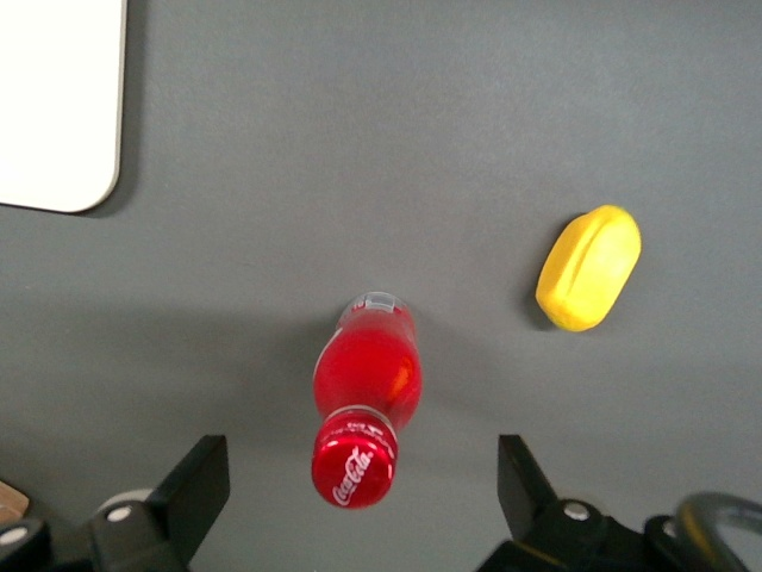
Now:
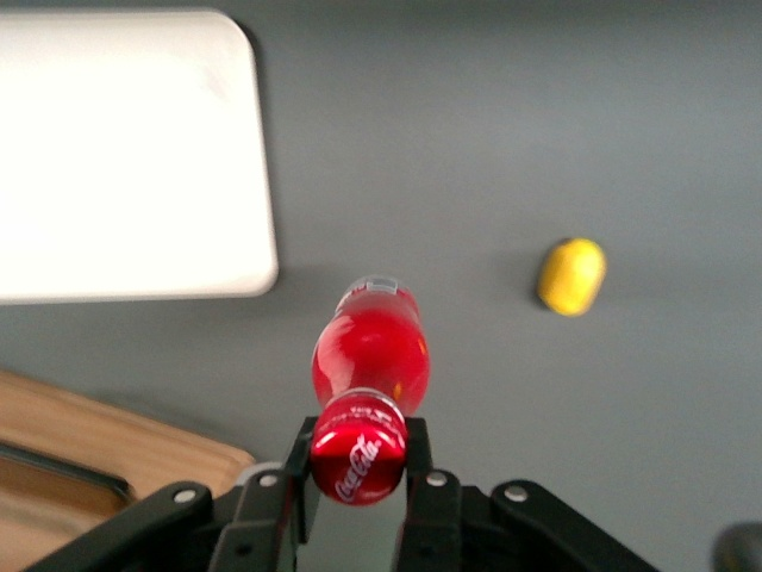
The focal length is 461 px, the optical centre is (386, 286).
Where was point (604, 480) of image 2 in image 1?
out of view
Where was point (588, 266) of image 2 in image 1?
[618, 243]
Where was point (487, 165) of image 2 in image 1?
[474, 74]
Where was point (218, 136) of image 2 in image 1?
out of view
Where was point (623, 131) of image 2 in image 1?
[687, 56]
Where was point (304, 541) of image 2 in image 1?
on the gripper
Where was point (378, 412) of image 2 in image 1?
moved
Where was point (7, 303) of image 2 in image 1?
out of view
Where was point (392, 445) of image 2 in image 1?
moved
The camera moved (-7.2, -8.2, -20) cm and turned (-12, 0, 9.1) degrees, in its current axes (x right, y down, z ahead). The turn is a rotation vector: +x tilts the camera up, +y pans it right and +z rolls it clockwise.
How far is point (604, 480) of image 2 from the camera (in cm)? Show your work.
Same point in image 1: out of view, so can't triangulate
Depth by eye ≈ 62.1 cm
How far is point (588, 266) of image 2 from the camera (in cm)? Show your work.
Same point in image 1: (618, 243)
Lens distortion: small
Without the rotation = (618, 243) rotated by (12, 0, -9.1) degrees = (612, 104)
Disparity in y = 104 - 266 = -162 px
Pixels from centre = 104 - 286 = -182 px
Depth = (focal length · move down - pixels from centre · move ahead) / disparity = (461 · (-8.2) - (-182) · (-20)) / (-162) = (-3780.2 - 3640) / (-162) = -7420.2 / (-162) = 45.8 cm
